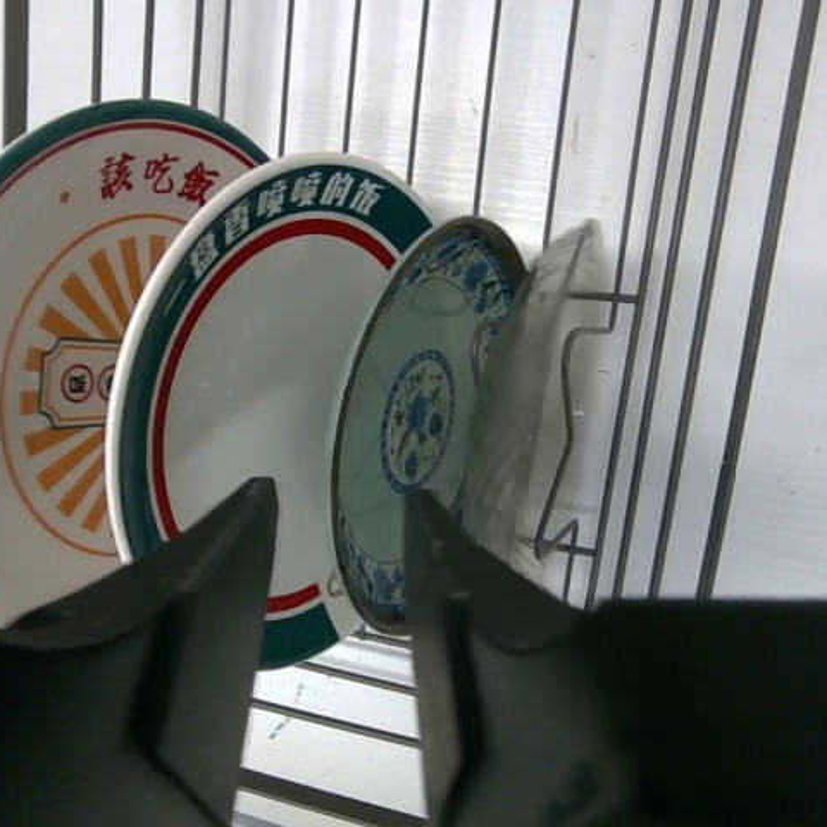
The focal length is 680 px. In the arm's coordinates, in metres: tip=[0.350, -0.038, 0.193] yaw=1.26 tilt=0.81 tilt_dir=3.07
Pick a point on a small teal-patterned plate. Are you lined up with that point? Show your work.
Small teal-patterned plate: pixel (407, 404)
Going straight down, the gripper lands at: (414, 438)
Error right in the image ≈ -0.002 m
Error up in the image ≈ 0.012 m
Image right, in the arm's axes = (cos(yaw), sin(yaw)) = (cos(1.26), sin(1.26)) = (0.306, 0.952)
Image up, in the arm's axes = (-sin(yaw), cos(yaw)) = (-0.952, 0.306)
Move = error right × image right + error up × image up = -0.002 × (0.306, 0.952) + 0.012 × (-0.952, 0.306) = (-0.012, 0.002) m
Target = tip + move = (0.350, -0.038) + (-0.012, 0.002) = (0.338, -0.036) m
Distance to move = √((-0.012)² + 0.002²) = 0.012 m
Lined up (within 0.02 m)? 0.012 < 0.02, so yes
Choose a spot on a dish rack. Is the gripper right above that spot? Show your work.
Dish rack: pixel (686, 30)
Going straight down, the gripper lands at: (414, 438)
Error right in the image ≈ 0.099 m
Error up in the image ≈ 0.164 m
Image right, in the arm's axes = (cos(yaw), sin(yaw)) = (cos(1.26), sin(1.26)) = (0.306, 0.952)
Image up, in the arm's axes = (-sin(yaw), cos(yaw)) = (-0.952, 0.306)
Move = error right × image right + error up × image up = 0.099 × (0.306, 0.952) + 0.164 × (-0.952, 0.306) = (-0.126, 0.144) m
Target = tip + move = (0.350, -0.038) + (-0.126, 0.144) = (0.224, 0.106) m
Distance to move = √((-0.126)² + 0.144²) = 0.191 m
Lined up (within 0.02 m)? 0.191 ≥ 0.02, so no
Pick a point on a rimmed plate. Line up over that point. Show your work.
Rimmed plate: pixel (21, 293)
Going straight down, the gripper lands at: (414, 438)
Error right in the image ≈ -0.101 m
Error up in the image ≈ 0.047 m
Image right, in the arm's axes = (cos(yaw), sin(yaw)) = (cos(1.26), sin(1.26)) = (0.306, 0.952)
Image up, in the arm's axes = (-sin(yaw), cos(yaw)) = (-0.952, 0.306)
Move = error right × image right + error up × image up = -0.101 × (0.306, 0.952) + 0.047 × (-0.952, 0.306) = (-0.076, -0.082) m
Target = tip + move = (0.350, -0.038) + (-0.076, -0.082) = (0.274, -0.120) m
Distance to move = √((-0.076)² + (-0.082)²) = 0.112 m
Lined up before moving (within 0.02 m)? 0.112 ≥ 0.02, so no
